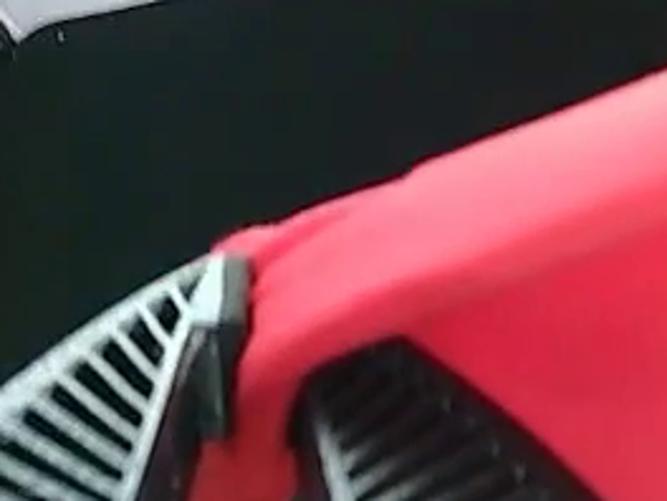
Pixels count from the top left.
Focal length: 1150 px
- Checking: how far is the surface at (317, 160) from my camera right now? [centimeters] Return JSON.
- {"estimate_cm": 56.7}
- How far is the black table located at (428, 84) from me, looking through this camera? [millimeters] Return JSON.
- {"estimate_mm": 565}
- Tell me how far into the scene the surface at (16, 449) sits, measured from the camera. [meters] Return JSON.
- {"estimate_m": 0.098}
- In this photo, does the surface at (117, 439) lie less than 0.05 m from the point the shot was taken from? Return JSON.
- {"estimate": false}
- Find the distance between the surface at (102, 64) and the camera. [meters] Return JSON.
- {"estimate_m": 0.686}
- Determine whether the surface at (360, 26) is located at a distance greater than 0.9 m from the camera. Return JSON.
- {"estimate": false}
